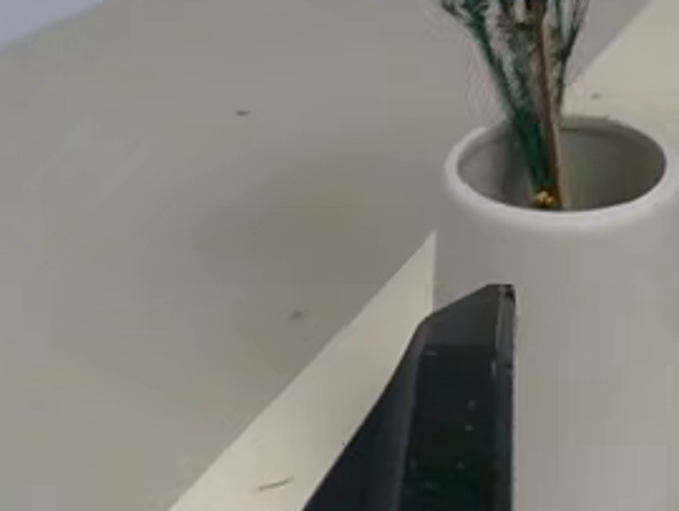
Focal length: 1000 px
please estimate depth for the spot at pixel x=496, y=212
Round it.
Close to 20 cm.

Work out which of the spot at pixel x=516, y=109 and the spot at pixel x=411, y=275 is closer to the camera.
The spot at pixel x=516, y=109 is the nearer one.

closest to cam between the spot at pixel x=675, y=237 and the spot at pixel x=28, y=79?
Closer: the spot at pixel x=675, y=237

What distance separates the spot at pixel x=642, y=373 from the camera? Round it.
Somewhere near 21 cm.

Work out how far the spot at pixel x=509, y=265 is from the camera's viewpoint. Round it.
Depth: 21 cm.

How far would I have to move to get from the spot at pixel x=642, y=373 to the spot at pixel x=509, y=265 in a straight line? Round it.
Looks like 4 cm.

